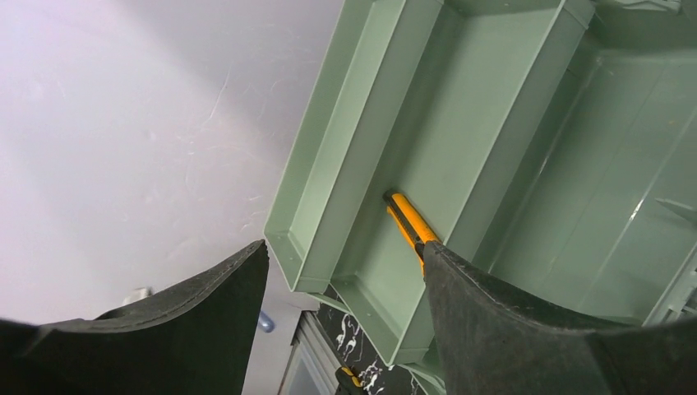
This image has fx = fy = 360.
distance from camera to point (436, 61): 42.2 centimeters.
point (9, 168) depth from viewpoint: 53.9 centimeters.
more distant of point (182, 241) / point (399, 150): Point (182, 241).
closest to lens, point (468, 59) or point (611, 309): Point (611, 309).
